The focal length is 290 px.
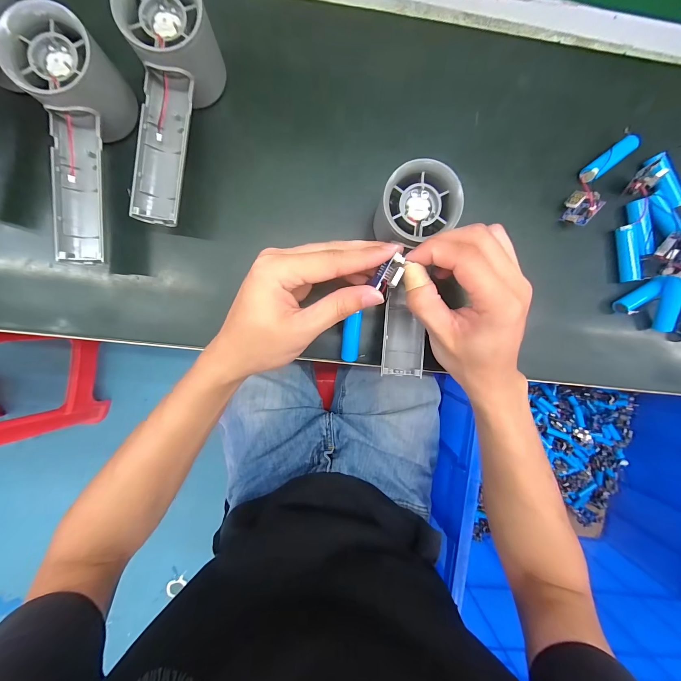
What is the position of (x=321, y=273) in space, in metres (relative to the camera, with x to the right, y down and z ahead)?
(-0.012, -0.043, 0.189)

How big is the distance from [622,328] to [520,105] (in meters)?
0.237

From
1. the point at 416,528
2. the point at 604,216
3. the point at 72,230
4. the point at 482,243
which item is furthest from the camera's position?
the point at 416,528

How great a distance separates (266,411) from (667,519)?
2.851ft

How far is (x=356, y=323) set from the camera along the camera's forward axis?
241 millimetres

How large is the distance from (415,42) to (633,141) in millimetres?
210

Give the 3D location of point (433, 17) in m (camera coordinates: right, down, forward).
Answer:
(0.082, -0.284, 0.259)

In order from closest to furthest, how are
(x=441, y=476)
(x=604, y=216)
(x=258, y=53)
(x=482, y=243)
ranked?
(x=482, y=243) < (x=258, y=53) < (x=604, y=216) < (x=441, y=476)

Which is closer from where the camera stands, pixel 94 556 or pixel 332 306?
pixel 332 306

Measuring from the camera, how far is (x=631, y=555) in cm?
66.6

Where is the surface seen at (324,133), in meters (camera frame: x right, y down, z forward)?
(-0.015, -0.183, 0.260)

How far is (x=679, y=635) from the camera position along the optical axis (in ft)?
1.638

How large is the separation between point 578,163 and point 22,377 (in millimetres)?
1379

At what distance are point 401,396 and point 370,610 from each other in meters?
0.249

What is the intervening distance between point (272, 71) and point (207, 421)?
302 mm

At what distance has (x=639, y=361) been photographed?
0.966 ft

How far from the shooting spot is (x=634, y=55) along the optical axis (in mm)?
271

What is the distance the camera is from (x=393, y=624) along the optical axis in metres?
0.238

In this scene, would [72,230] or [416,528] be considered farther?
[416,528]

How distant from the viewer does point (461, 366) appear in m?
0.212

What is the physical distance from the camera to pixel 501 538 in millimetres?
301

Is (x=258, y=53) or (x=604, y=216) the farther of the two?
(x=604, y=216)

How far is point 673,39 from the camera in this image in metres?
0.272
